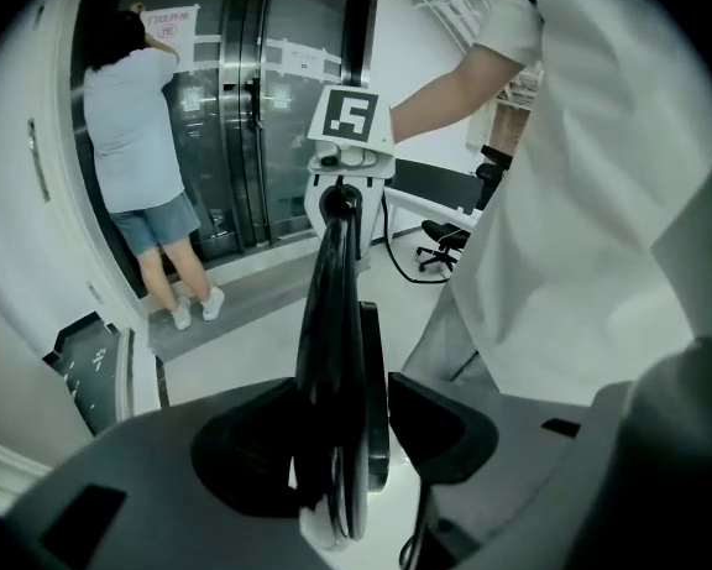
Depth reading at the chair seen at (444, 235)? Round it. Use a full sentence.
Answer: From the viewpoint of this photo, the chair seen at (444, 235) is 1.7 m away.
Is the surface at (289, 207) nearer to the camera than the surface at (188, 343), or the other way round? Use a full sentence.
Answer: Depth-wise, of the surface at (188, 343) and the surface at (289, 207), the nearer is the surface at (188, 343).
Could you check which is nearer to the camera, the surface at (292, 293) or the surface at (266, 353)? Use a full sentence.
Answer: In the comparison between the surface at (292, 293) and the surface at (266, 353), the closer to the camera is the surface at (266, 353).
